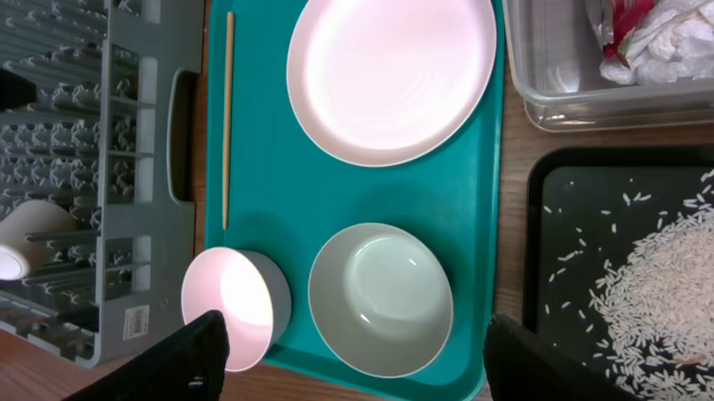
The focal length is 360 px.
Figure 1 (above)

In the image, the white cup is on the left.
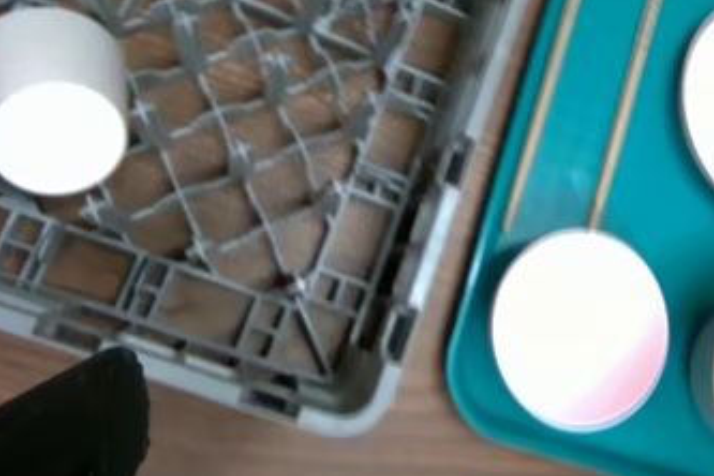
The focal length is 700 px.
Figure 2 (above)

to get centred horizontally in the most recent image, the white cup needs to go right.
